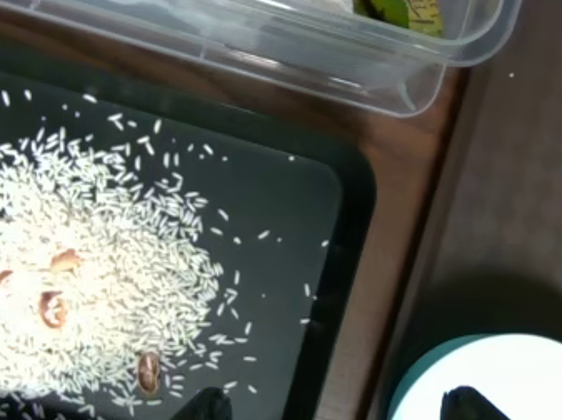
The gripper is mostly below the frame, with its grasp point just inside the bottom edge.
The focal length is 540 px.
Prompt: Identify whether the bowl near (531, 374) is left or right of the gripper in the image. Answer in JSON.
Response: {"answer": "right"}

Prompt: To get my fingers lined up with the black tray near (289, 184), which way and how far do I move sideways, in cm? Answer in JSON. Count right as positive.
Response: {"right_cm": -2.2}

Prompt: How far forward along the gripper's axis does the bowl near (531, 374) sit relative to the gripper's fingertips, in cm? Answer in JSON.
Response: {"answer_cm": 15.3}

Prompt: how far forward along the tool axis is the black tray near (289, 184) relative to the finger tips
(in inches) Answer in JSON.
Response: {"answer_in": 7.5}

